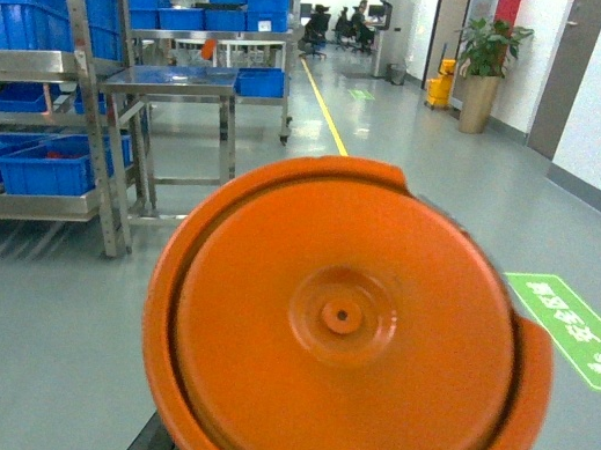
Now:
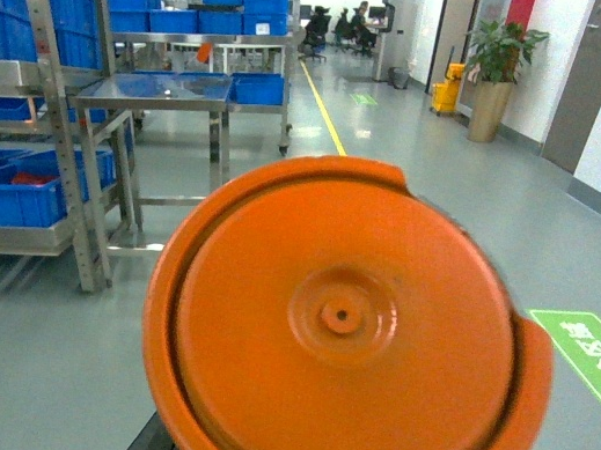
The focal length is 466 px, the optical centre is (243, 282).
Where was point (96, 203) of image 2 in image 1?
[119, 177]
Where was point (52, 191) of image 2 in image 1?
[83, 165]
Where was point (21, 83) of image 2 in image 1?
[62, 70]
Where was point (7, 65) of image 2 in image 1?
[51, 55]
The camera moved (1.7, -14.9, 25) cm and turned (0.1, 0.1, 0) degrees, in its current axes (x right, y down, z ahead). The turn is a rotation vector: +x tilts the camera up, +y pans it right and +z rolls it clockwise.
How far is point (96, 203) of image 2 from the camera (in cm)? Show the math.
In image 1: (119, 177)
Lens distortion: small
With the camera's turn undone = (119, 177) rotated by (-0.1, -0.1, 0) degrees = (118, 178)
Shift in y = 178 - 203 = -25 px
Pixels from centre = 178 - 282 = -104 px
Depth = (focal length × move down - pixels from centre × move ahead) / shift = (466 × (-14.9) - (-104) × 25) / (-25) = (-6943.4 - (-2600)) / (-25) = -4343.4 / (-25) = 173.7 cm
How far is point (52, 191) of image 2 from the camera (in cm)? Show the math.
In image 1: (83, 165)
Lens distortion: small
With the camera's turn undone = (83, 165) rotated by (-0.1, -0.1, 0) degrees = (82, 166)
Shift in x = 82 - 52 = 30 px
Pixels from centre = 82 - 243 = -161 px
Depth = (focal length × move right - pixels from centre × move ahead) / shift = (466 × 1.7 - (-161) × 25) / 30 = (792.2 - (-4025)) / 30 = 4817.2 / 30 = 160.6 cm
